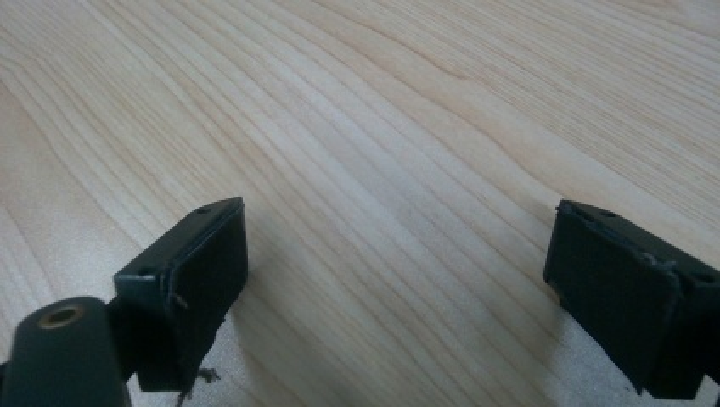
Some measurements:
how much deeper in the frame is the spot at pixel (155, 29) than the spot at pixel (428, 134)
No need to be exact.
~24 mm
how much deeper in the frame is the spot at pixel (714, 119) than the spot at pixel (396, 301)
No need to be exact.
~26 mm
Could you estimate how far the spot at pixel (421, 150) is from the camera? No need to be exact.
~123 mm
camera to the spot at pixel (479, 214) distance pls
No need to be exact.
~113 mm
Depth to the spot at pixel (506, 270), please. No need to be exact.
~105 mm
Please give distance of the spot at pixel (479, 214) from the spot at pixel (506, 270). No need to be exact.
~18 mm
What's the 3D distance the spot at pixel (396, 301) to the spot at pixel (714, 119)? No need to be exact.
~129 mm
